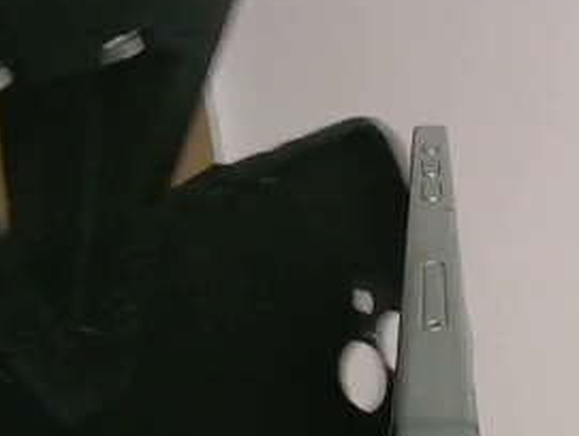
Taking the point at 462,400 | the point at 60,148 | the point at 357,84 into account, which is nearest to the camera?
the point at 462,400

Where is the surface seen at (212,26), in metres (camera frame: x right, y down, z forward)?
(-0.011, -0.029, 0.132)

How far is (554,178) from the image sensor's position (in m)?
0.510

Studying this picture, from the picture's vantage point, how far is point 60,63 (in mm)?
113

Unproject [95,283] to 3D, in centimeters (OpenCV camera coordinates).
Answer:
(-3.1, 1.1, 14.1)

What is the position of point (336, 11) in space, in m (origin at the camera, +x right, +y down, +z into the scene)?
(0.035, -0.145, 0.600)

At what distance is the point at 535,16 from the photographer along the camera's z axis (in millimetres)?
522

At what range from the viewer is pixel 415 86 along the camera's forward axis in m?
0.564

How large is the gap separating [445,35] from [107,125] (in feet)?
1.482

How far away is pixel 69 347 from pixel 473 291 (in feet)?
1.398

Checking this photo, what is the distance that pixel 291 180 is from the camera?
18.6 centimetres

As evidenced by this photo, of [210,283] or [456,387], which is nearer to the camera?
[456,387]

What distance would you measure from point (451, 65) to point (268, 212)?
40.0cm

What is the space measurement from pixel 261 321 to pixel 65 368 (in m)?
0.048

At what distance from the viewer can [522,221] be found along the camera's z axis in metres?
0.519

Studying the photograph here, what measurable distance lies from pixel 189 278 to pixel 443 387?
8.1 cm

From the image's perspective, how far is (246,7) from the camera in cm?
64.0

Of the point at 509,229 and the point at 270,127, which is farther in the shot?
the point at 270,127

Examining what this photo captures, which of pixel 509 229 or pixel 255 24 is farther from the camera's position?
pixel 255 24

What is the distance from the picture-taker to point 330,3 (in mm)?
602

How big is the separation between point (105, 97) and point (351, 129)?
0.080 meters

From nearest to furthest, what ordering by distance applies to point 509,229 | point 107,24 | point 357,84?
point 107,24 < point 509,229 < point 357,84

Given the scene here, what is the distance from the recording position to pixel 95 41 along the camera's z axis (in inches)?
4.55
